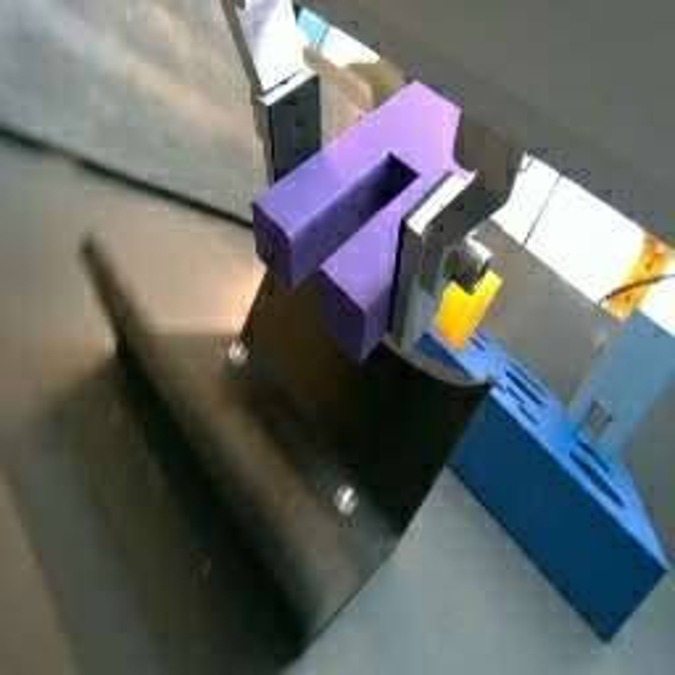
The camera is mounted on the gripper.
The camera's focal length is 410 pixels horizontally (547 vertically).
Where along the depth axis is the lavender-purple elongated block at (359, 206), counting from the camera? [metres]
0.14 meters
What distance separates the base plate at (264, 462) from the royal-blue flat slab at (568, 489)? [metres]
0.20 meters
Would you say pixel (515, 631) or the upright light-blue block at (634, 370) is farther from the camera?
the upright light-blue block at (634, 370)
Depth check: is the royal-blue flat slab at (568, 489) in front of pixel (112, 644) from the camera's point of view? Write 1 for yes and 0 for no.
0
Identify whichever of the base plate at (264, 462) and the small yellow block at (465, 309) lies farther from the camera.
the small yellow block
